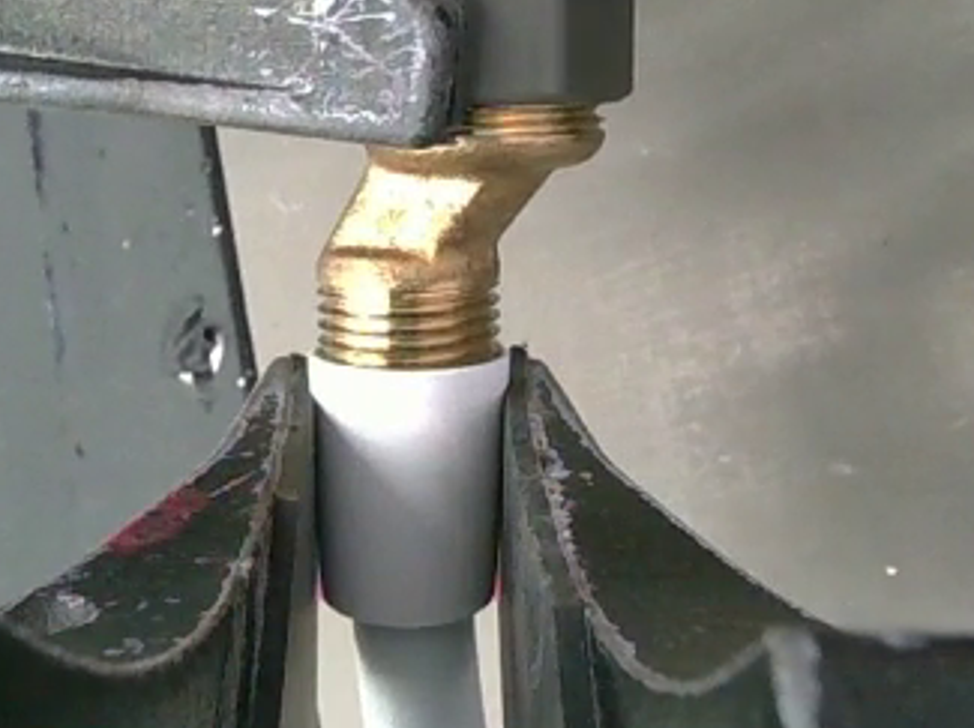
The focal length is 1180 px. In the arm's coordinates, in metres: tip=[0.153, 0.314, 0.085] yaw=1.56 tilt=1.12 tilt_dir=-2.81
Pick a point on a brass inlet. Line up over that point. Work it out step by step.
Brass inlet: at (412, 268)
Going straight down, the gripper lands at: (670, 393)
Error right in the picture ≈ 0.017 m (measured parallel to the ground, though from here the point appears left of the landing spot)
Error up in the picture ≈ 0.012 m
Picture right, in the arm's axes = (cos(yaw), sin(yaw)) = (cos(1.56), sin(1.56)) = (0.011, 1.000)
Picture up, in the arm's axes = (-sin(yaw), cos(yaw)) = (-1.000, 0.011)
Move = error right × picture right + error up × picture up = 0.017 × (0.011, 1.000) + 0.012 × (-1.000, 0.011) = (-0.012, 0.017) m
Target = tip + move = (0.153, 0.314) + (-0.012, 0.017) = (0.141, 0.331) m
Length of the move = √((-0.012)² + 0.017²) = 0.021 m
Already lined up (within 0.02 m)? 0.021 ≥ 0.02, so no
